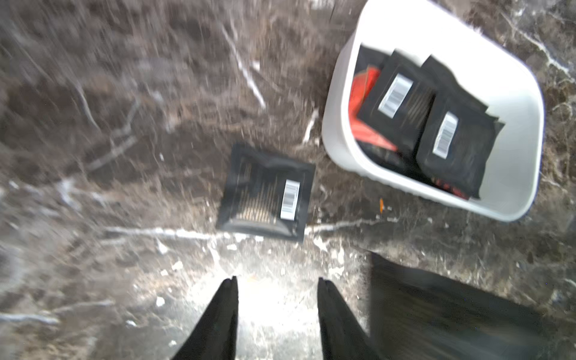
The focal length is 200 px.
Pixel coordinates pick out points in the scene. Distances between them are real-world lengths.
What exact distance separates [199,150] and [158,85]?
6.5 centimetres

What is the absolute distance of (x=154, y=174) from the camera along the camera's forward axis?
0.591 ft

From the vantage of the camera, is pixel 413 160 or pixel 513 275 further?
pixel 513 275

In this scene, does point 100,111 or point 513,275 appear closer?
point 100,111

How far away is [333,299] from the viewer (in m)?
0.079

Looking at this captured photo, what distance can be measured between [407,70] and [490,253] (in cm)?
27.6

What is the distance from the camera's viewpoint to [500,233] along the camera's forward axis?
11.45 inches

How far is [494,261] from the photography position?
28.5cm

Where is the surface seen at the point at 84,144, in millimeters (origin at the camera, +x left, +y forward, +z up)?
(165, 168, 24)

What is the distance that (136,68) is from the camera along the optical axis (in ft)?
0.593

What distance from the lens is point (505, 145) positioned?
0.233 metres

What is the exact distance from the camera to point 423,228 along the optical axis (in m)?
0.253

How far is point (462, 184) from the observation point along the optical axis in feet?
0.645

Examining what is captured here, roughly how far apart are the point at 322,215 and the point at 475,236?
23.3 centimetres

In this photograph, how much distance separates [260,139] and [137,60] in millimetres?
127

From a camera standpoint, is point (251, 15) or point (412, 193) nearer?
point (251, 15)

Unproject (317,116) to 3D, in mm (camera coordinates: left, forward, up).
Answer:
(-39, 225, 61)
